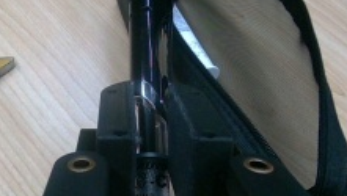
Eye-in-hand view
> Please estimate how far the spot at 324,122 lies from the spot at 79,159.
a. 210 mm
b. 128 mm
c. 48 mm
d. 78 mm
b. 128 mm
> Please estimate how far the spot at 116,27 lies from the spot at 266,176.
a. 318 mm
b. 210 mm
b. 210 mm
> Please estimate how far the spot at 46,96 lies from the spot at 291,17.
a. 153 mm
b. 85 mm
a. 153 mm
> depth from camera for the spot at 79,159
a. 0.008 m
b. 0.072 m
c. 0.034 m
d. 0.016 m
b. 0.072 m
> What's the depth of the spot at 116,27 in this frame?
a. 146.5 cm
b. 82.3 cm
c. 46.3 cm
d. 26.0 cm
d. 26.0 cm
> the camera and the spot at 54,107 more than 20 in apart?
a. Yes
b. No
b. No
